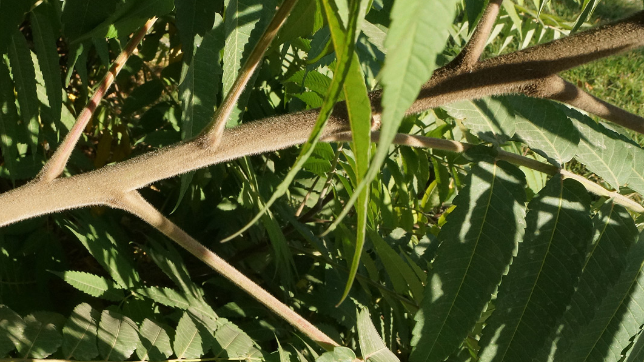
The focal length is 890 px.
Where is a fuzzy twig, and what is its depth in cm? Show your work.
Location: (90, 108)
Edges: (42, 181), (151, 18)
Size in pixels = sqrt((151 - 42)^2 + (181 - 18)^2) = 196 px
True size ≈ 8.5 cm
Depth = focal length * true size / size in pixels = 890 * 8.5 / 196 = 38.6 cm
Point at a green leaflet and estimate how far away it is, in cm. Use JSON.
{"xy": [535, 286], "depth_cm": 37.9}
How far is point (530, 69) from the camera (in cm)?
33.3
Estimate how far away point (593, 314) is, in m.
0.388
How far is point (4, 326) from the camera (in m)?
0.436
